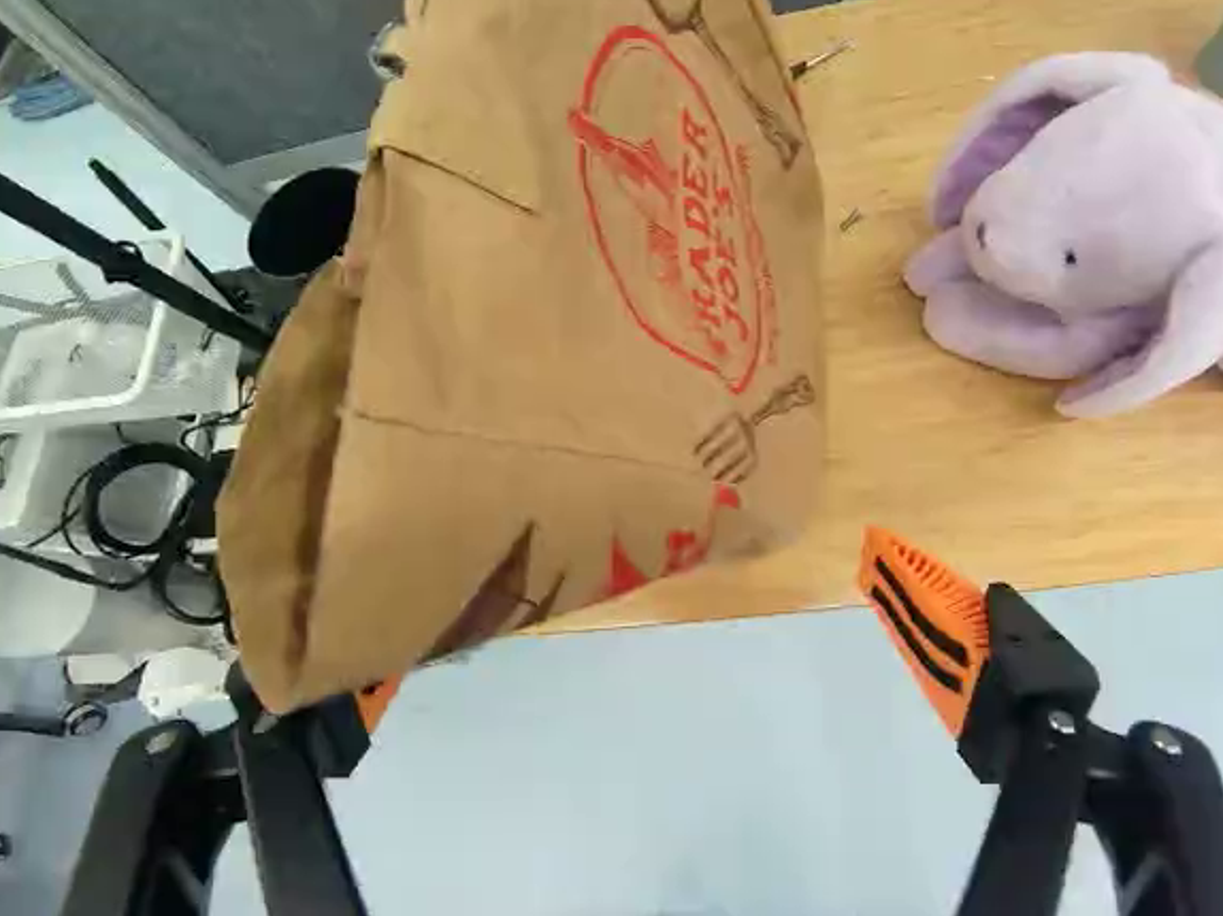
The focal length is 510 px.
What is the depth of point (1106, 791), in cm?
10.1
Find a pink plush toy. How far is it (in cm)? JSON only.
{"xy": [1130, 243], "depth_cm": 24.2}
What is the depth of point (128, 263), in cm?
47.3
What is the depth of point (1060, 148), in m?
0.26
